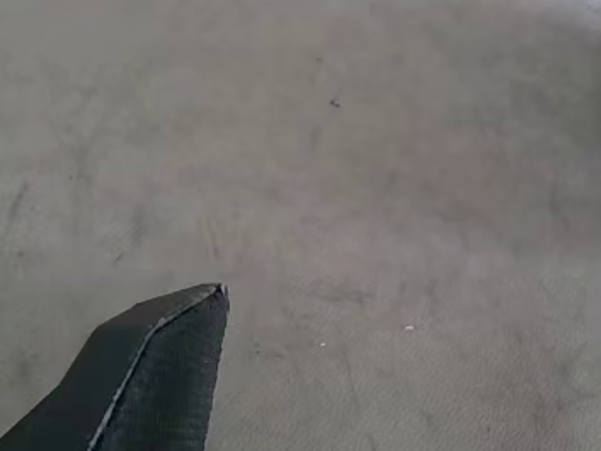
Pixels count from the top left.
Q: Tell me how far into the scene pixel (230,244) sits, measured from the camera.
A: It's roughly 12.8 centimetres from the lens.
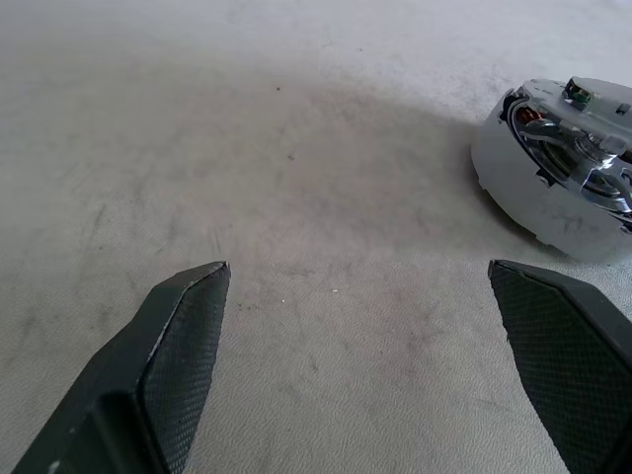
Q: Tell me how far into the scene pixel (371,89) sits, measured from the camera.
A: It's roughly 20.1 centimetres from the lens.
